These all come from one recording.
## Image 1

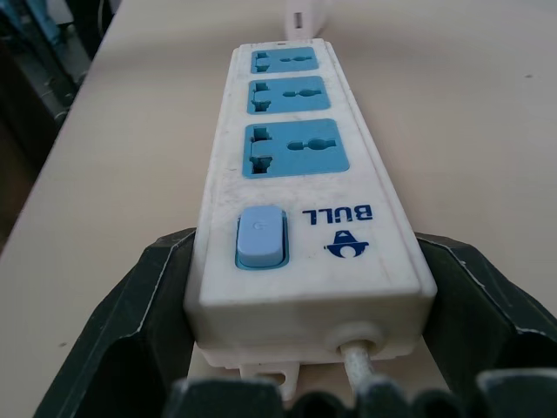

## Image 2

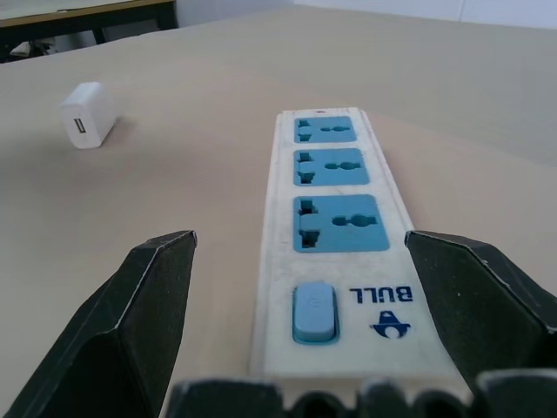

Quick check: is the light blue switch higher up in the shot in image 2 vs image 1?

No

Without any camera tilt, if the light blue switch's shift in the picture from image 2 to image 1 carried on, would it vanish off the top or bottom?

Top

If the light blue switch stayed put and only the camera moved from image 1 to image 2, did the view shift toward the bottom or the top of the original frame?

The top

